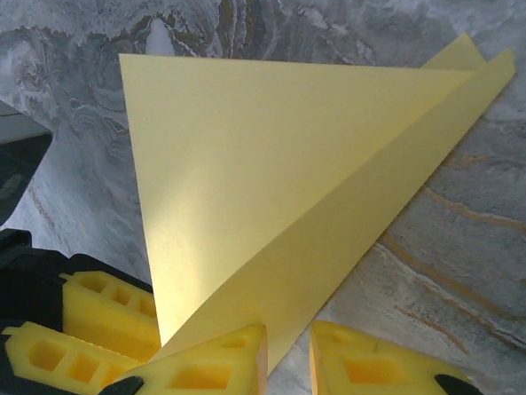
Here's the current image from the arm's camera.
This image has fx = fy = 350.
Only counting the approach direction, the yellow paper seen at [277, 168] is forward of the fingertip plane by 0.037 metres.
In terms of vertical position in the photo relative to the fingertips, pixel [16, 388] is further down.
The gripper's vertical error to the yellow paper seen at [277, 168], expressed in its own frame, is 0.036 metres up.
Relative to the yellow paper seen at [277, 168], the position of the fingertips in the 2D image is lower.
